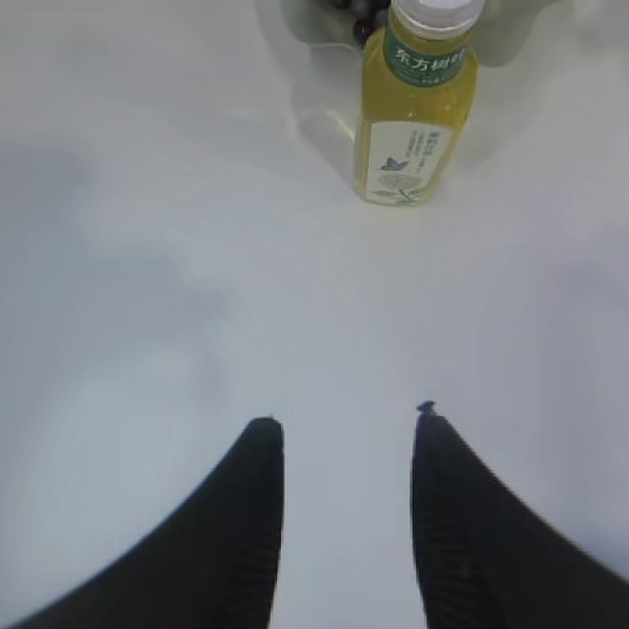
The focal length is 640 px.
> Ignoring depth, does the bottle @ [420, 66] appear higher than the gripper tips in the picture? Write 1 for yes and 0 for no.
1.
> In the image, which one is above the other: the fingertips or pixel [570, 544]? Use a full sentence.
The fingertips appear above pixel [570, 544] in the image.
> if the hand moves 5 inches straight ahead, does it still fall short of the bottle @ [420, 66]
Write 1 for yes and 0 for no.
1
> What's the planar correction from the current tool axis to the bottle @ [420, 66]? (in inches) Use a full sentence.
Move the gripper 1.4 inches to the right and 2.5 inches up.
